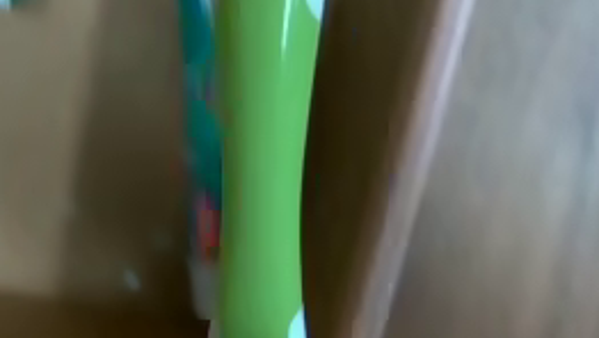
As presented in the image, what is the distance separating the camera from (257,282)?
3.13 inches

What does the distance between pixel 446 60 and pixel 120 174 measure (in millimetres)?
136

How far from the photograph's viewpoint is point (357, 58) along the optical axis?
7.51 inches

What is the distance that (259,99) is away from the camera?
7.6 cm

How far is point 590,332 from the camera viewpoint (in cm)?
28.8

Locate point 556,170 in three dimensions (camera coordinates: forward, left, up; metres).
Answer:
(0.264, -0.088, 0.000)

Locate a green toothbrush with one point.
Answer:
(266, 78)

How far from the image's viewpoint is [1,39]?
222mm

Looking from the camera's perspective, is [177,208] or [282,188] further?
[177,208]

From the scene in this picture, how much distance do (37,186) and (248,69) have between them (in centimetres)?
18.4

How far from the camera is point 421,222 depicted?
10.37 inches

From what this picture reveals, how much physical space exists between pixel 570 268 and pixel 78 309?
6.93 inches

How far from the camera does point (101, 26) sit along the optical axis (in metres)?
0.225

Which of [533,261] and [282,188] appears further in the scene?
[533,261]

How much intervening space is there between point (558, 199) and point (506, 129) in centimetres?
3.4

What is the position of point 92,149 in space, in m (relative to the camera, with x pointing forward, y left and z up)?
(0.238, 0.068, 0.006)

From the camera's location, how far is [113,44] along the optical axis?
0.227 metres

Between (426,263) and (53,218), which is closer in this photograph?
(53,218)
